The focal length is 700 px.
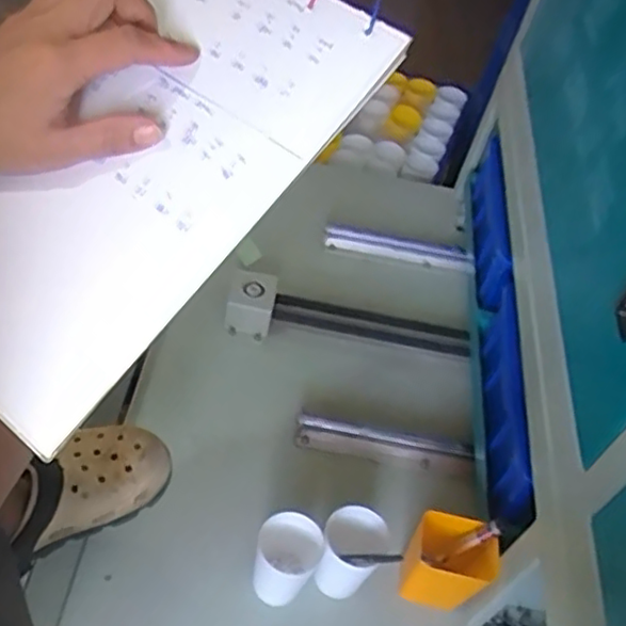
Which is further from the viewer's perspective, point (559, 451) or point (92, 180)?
point (559, 451)

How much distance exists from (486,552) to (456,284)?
1.430ft

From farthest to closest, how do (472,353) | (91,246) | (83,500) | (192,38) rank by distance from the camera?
(472,353) → (83,500) → (192,38) → (91,246)

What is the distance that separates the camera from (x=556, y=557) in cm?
59.2

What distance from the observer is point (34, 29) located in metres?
0.35

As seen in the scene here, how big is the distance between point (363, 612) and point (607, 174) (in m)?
0.48

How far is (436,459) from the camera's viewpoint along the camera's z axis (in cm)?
83.3

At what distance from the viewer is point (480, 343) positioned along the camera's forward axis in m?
0.92

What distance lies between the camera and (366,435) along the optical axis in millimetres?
820

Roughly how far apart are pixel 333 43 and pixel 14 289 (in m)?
0.21

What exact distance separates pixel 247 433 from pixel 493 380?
298mm

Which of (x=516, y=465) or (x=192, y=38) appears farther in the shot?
(x=516, y=465)

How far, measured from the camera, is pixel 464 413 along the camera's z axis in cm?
88.2

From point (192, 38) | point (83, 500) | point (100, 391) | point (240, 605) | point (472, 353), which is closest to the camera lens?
point (100, 391)

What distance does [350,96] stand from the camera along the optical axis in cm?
37.4

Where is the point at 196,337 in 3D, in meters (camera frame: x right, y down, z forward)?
(-0.150, 0.032, 0.893)

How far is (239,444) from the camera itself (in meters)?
0.84

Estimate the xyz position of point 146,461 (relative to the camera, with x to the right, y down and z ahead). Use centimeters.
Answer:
(-15.5, 13.8, 63.0)

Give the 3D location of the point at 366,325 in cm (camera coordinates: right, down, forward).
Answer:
(7.0, 1.9, 95.7)

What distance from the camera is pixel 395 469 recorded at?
0.82 meters

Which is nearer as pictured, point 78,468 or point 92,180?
point 92,180

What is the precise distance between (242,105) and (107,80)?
82 millimetres

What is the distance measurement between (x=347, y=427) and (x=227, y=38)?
1.695 ft
